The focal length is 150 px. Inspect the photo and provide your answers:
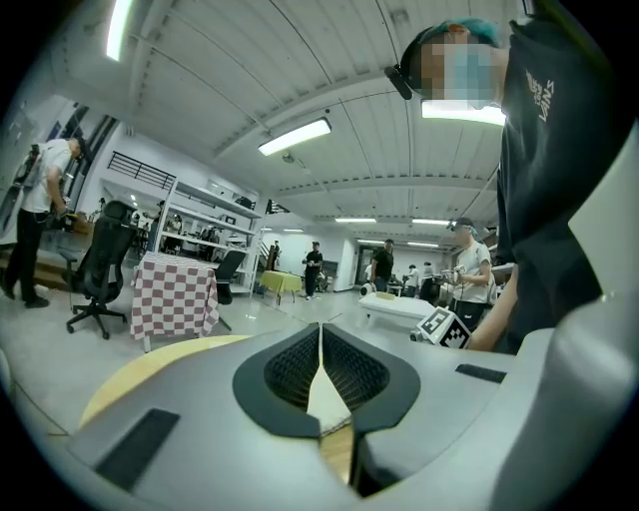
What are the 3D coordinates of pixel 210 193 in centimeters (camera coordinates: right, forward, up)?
(-188.4, 215.1, 98.3)

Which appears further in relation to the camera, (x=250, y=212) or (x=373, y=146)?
(x=250, y=212)

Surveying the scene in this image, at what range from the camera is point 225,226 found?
2.607 m

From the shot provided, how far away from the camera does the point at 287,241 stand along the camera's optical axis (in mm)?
5877

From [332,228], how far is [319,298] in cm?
248.2

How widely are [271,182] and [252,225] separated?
124.3 cm

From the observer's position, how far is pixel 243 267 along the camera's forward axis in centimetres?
341.1

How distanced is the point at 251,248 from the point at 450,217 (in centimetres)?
541.9

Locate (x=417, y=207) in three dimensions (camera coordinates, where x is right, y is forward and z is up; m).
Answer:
(2.560, 3.473, 1.140)

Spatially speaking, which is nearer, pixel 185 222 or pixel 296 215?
pixel 296 215

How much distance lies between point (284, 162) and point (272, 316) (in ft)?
9.799

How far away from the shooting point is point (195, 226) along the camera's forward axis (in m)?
6.029

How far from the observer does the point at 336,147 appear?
220.7cm

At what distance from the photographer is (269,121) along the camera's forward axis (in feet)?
5.204

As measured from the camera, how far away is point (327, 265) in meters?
5.187

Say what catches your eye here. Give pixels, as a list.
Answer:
- checkered table [176,294]

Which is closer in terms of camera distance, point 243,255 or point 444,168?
point 243,255

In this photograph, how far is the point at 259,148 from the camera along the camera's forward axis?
1.939 metres
